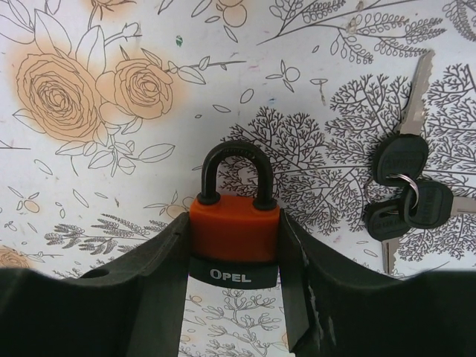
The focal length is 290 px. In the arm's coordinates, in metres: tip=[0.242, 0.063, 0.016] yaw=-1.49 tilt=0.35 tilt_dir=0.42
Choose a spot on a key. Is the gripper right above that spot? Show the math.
Key: pixel (439, 204)
Spot straight below the gripper: (235, 219)
Error right in the picture ≈ 0.092 m
Error up in the picture ≈ 0.018 m
Picture right, in the arm's axes = (cos(yaw), sin(yaw)) = (cos(-1.49), sin(-1.49)) = (0.081, -0.997)
Picture up, in the arm's axes = (-sin(yaw), cos(yaw)) = (0.997, 0.081)
Move = error right · picture right + error up · picture up = 0.092 · (0.081, -0.997) + 0.018 · (0.997, 0.081) = (0.025, -0.090) m
Goal = tip + move = (0.242, 0.063) + (0.025, -0.090) = (0.267, -0.027) m
Distance to move = √(0.025² + (-0.090)²) = 0.093 m
Lined up (within 0.02 m)? 0.093 ≥ 0.02, so no
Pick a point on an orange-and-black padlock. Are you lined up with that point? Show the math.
Orange-and-black padlock: pixel (233, 227)
Spot straight below the gripper: (235, 219)
Error right in the picture ≈ 0.002 m
Error up in the picture ≈ 0.009 m (as if seen from straight overhead; perspective puts the point's pixel below the landing spot)
Picture right, in the arm's axes = (cos(yaw), sin(yaw)) = (cos(-1.49), sin(-1.49)) = (0.081, -0.997)
Picture up, in the arm's axes = (-sin(yaw), cos(yaw)) = (0.997, 0.081)
Move = error right · picture right + error up · picture up = 0.002 · (0.081, -0.997) + 0.009 · (0.997, 0.081) = (0.009, -0.001) m
Goal = tip + move = (0.242, 0.063) + (0.009, -0.001) = (0.251, 0.062) m
Distance to move = √(0.009² + (-0.001)²) = 0.009 m
Lined up (within 0.02 m)? 0.009 < 0.02, so yes
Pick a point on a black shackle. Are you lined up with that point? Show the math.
Black shackle: pixel (235, 148)
Spot straight below the gripper: (235, 219)
Error right in the picture ≈ 0.000 m
Error up in the picture ≈ 0.042 m
Picture right, in the arm's axes = (cos(yaw), sin(yaw)) = (cos(-1.49), sin(-1.49)) = (0.081, -0.997)
Picture up, in the arm's axes = (-sin(yaw), cos(yaw)) = (0.997, 0.081)
Move = error right · picture right + error up · picture up = 0.000 · (0.081, -0.997) + 0.042 · (0.997, 0.081) = (0.042, 0.003) m
Goal = tip + move = (0.242, 0.063) + (0.042, 0.003) = (0.284, 0.066) m
Distance to move = √(0.042² + 0.003²) = 0.042 m
Lined up (within 0.02 m)? 0.042 ≥ 0.02, so no
